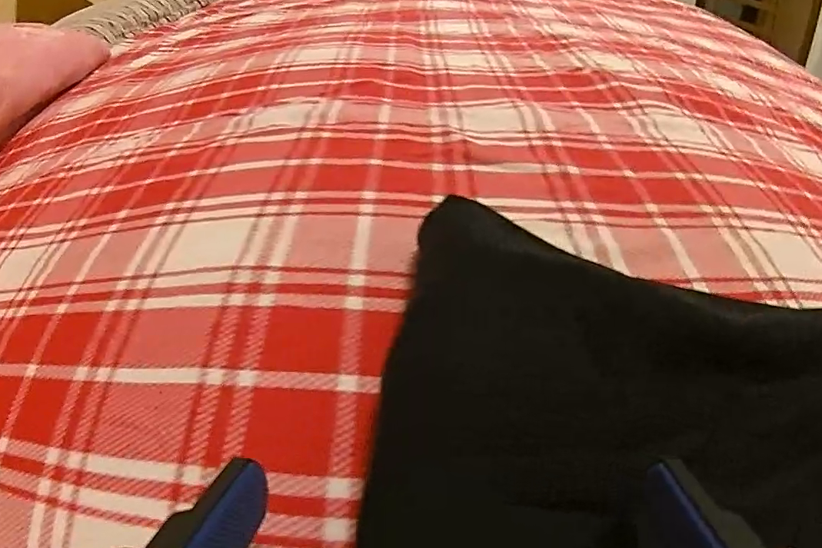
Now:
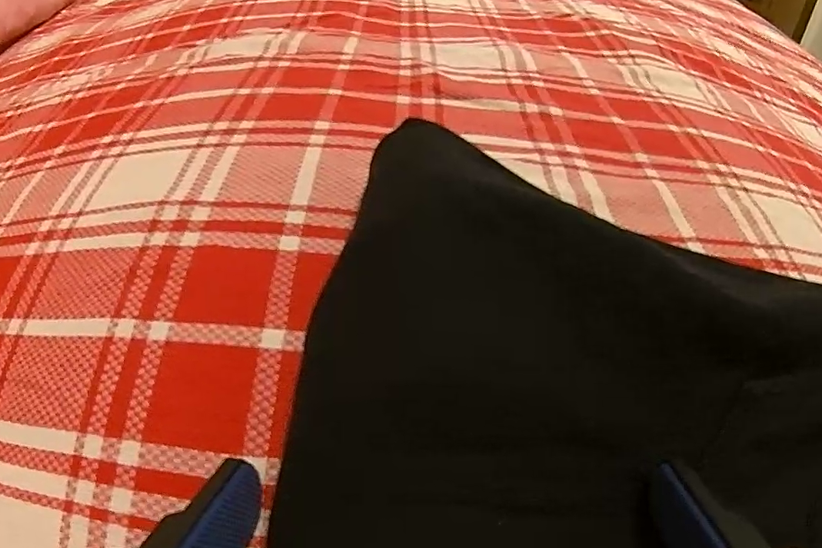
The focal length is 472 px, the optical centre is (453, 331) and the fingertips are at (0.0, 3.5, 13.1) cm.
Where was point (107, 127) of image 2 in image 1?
[167, 194]
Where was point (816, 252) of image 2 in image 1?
[813, 279]
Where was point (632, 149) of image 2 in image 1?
[643, 200]
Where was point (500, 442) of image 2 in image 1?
[540, 458]
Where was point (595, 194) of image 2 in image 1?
[611, 246]
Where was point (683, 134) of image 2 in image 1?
[689, 181]
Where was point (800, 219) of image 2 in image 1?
[798, 249]
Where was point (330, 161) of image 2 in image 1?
[380, 228]
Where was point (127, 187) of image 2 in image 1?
[198, 253]
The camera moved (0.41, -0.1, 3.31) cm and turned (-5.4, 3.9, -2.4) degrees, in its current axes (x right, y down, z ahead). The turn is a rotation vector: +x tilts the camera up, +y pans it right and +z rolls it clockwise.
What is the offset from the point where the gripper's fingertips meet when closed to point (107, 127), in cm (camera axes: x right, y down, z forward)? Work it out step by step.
Match in image 1: (167, 194)
Lens distortion: too large to triangulate
Estimated depth ≈ 20.5 cm
Right of the camera ≈ -20.6 cm
Down from the camera ≈ -12.2 cm
From the fingertips = (right, down, depth) - fingertips = (-20.6, -12.2, 20.5) - (0.0, 3.5, 13.1) = (-20.6, -15.7, 7.4) cm
Between the fingers? no
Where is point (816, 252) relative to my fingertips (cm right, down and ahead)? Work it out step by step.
Match in image 1: (813, 279)
Lens distortion: large, but it mostly cancels out here
Corrected for the turn = (813, 279) rotated by (5.4, -3.9, 2.4) degrees = (772, 251)
Shift in x = 772 - 816 = -44 px
Pixels from centre = 772 - 453 = 319 px
Depth = (focal length × move right - pixels from centre × move ahead) / shift = (472 × 0.41 - 319 × 3.31) / (-44) = (193.52 - 1055.89) / (-44) = -862.37 / (-44) = 19.6 cm
Right of the camera ≈ 19.6 cm
Down from the camera ≈ -4.3 cm
From the fingertips = (right, down, depth) - fingertips = (19.6, -4.3, 19.6) - (0.0, 3.5, 13.1) = (19.6, -7.8, 6.5) cm
Between the fingers? no
